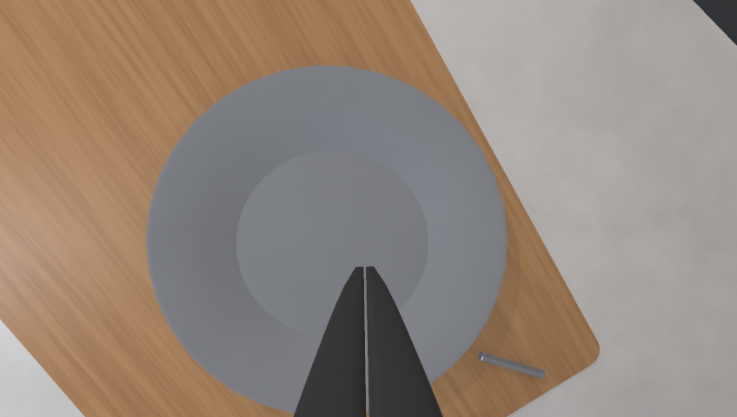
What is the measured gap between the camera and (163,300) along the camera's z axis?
21.2cm

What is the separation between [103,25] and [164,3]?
0.04m

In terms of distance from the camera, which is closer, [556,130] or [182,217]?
[182,217]

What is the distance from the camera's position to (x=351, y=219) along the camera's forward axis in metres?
0.23

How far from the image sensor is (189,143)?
0.20 m

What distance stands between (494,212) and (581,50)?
13.0 cm

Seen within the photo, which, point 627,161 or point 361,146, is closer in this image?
point 361,146

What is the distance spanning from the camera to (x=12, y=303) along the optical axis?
226 mm

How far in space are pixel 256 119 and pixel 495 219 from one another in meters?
0.17

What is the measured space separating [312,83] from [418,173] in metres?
0.09

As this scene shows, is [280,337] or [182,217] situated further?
[280,337]

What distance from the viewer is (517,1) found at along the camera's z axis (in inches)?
8.81

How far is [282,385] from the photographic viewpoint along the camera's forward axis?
229mm

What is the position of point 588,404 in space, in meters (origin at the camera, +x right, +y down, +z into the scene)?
(0.178, 0.158, 0.268)

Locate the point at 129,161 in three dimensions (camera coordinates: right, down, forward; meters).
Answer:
(-0.158, -0.031, 0.219)

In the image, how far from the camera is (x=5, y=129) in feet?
0.69

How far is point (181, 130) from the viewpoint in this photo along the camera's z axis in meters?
0.22
